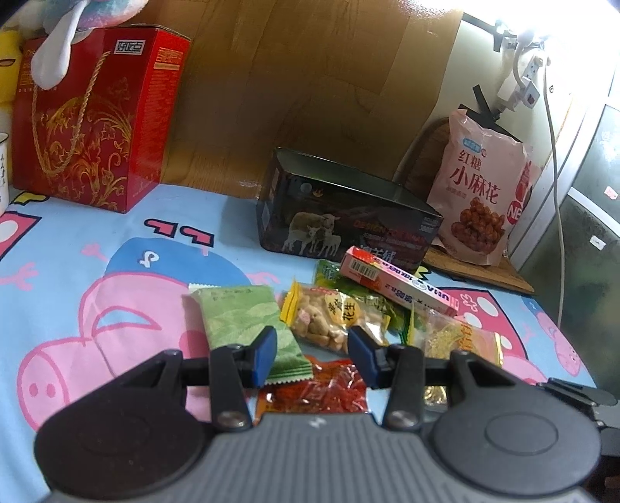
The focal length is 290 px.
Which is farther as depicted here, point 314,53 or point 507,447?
point 314,53

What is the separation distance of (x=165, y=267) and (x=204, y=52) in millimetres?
280

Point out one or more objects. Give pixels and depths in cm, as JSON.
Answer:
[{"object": "peanut packet", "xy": [329, 317], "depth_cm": 20.6}, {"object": "red gift box", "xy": [93, 116], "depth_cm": 18.9}, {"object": "green packet", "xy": [248, 325], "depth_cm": 16.8}, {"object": "large pink snack bag", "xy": [481, 190], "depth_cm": 39.7}, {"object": "open black box", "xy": [349, 224], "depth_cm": 29.5}, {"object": "red chili packet", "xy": [314, 391], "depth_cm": 16.2}]

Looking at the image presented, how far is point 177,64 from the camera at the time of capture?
0.770ft

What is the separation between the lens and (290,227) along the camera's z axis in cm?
28.2

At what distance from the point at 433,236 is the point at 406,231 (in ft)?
0.14

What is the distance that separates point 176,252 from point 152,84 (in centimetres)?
17.0

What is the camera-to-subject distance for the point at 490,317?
13.15 inches

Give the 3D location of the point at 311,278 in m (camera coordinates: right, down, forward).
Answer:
(-0.005, 0.012, 0.275)

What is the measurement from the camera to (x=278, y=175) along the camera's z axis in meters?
0.27

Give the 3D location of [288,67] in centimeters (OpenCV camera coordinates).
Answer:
(-3.8, -25.6, 30.7)

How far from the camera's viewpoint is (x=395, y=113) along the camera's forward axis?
36.9 cm

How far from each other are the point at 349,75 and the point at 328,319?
0.32 metres

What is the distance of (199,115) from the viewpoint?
12.88 inches

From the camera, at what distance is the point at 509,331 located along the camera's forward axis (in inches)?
12.66

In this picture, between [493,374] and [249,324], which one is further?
[249,324]

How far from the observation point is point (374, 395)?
18.6cm
